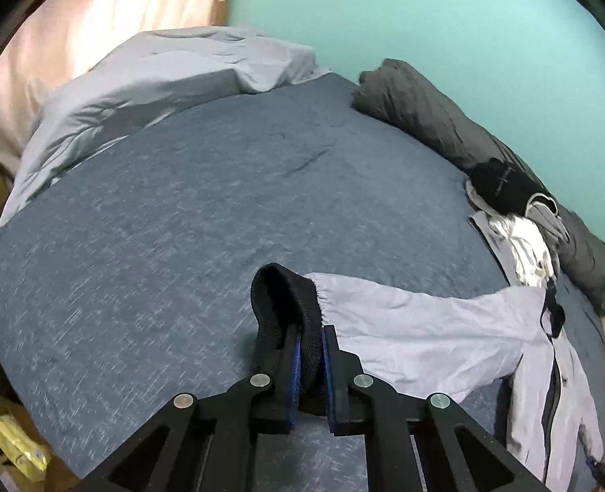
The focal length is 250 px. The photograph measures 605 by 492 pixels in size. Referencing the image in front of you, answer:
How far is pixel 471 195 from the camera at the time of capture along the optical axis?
0.662 metres

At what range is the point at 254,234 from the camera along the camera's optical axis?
337 millimetres

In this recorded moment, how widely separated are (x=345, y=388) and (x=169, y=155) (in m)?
0.462

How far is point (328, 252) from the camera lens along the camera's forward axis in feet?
1.169

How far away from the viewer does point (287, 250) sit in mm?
336

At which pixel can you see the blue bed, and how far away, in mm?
(165,210), 314 mm

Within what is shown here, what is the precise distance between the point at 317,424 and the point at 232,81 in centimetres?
77.3

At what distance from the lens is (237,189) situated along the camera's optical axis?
38.3cm

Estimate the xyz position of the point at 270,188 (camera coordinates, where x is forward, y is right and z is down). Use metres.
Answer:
(0.408, -0.053, -0.096)

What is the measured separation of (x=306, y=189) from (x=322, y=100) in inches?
22.61

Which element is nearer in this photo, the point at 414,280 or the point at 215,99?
the point at 414,280

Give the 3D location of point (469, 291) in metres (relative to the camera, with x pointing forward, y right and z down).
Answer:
(0.401, 0.324, 0.083)

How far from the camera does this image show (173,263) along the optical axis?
27.0cm

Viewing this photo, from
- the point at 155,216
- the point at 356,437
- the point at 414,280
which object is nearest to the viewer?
the point at 356,437

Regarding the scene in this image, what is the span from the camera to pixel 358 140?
65.6 centimetres

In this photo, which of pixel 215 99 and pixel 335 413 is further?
pixel 215 99

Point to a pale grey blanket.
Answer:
(146, 84)

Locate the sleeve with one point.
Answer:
(411, 325)

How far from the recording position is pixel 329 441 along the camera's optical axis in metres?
0.195

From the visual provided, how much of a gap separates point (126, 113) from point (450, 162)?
1018 millimetres

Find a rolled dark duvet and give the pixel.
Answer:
[451, 120]
